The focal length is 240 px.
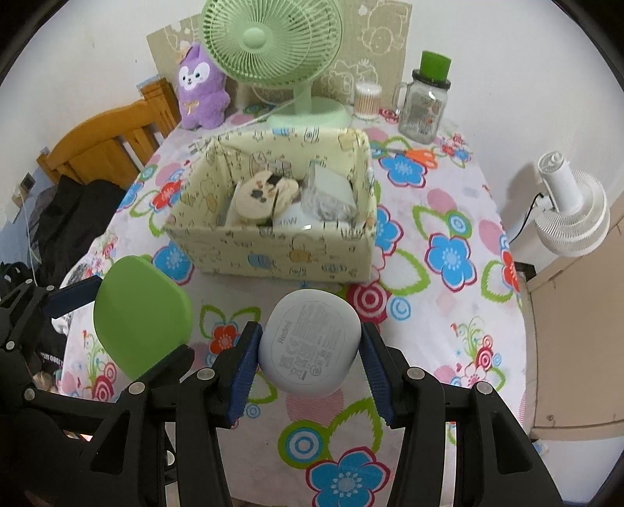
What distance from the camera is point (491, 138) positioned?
0.451 metres

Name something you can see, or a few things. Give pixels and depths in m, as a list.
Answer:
- small white rounded Redmi case (310, 343): 0.104 m
- open yellow patterned storage box (273, 250): 0.211 m

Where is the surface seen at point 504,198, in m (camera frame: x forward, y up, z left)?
(0.623, 0.243, -0.689)

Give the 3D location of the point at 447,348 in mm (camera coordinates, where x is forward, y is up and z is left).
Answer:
(233, -93, -158)

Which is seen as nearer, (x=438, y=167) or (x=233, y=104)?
(x=438, y=167)

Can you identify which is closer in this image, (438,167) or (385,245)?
(385,245)

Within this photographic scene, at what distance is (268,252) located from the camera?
0.218 m

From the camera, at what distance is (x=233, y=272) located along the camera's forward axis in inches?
10.74

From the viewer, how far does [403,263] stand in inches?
11.17

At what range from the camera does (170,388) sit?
0.070 metres

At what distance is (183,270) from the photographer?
0.294 metres

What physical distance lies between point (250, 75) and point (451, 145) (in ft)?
1.362

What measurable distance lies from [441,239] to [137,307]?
346 millimetres

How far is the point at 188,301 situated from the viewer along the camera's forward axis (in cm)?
12.9

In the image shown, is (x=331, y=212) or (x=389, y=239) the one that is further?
(x=389, y=239)

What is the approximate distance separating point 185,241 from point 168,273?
0.112 meters

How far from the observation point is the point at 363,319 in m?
0.256

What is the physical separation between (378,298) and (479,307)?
5.60 inches
